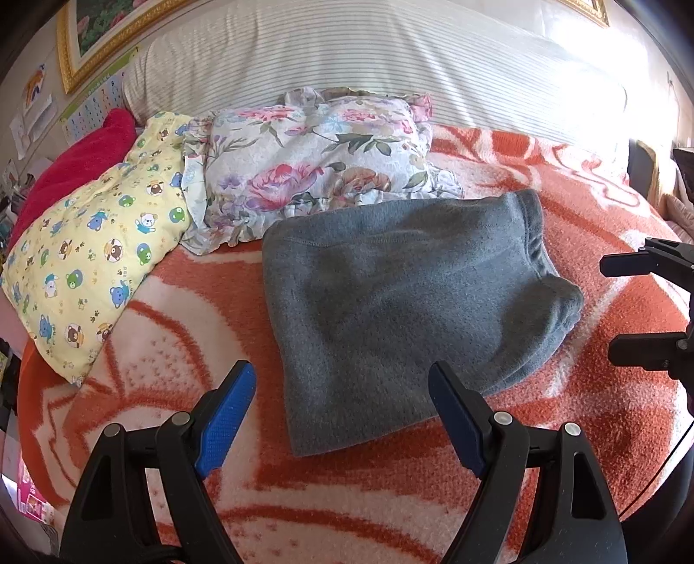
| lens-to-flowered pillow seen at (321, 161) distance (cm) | 35.8 |
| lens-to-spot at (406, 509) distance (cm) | 15.2 |
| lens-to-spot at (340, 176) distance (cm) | 35.6 |
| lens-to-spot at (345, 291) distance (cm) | 22.9 |
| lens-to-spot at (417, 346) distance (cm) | 20.0 |
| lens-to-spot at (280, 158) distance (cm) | 35.5 |
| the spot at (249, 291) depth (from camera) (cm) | 30.6 |
